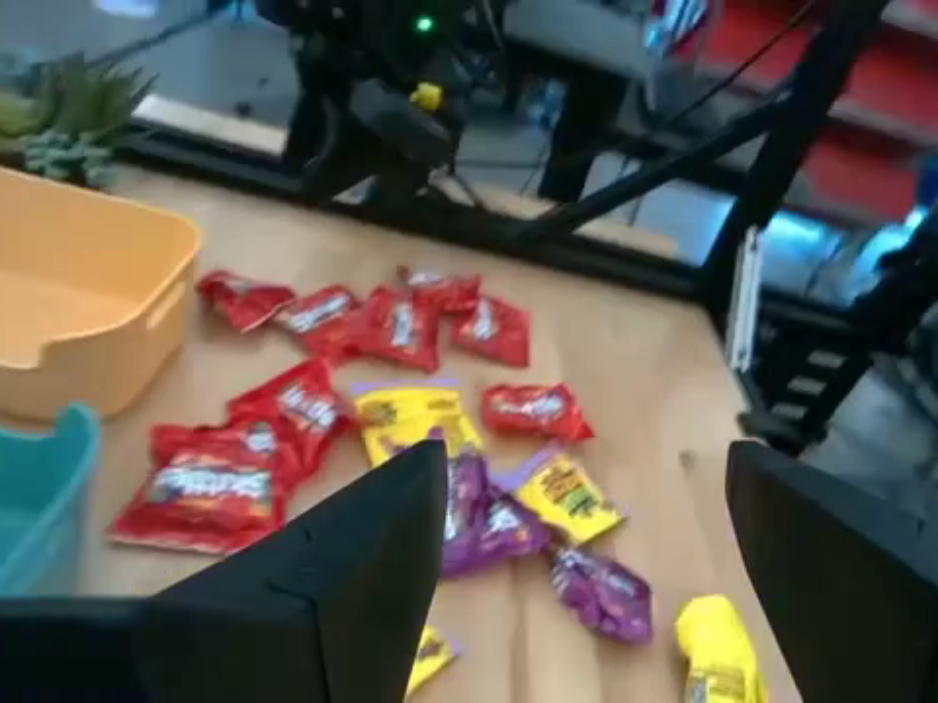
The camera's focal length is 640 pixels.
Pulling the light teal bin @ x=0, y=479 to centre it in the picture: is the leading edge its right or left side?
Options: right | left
right
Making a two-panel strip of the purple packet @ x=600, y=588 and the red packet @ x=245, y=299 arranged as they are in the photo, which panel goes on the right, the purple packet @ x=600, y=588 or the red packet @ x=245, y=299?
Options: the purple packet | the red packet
the purple packet
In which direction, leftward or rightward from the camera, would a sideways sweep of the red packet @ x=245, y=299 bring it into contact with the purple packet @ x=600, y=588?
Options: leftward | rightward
rightward
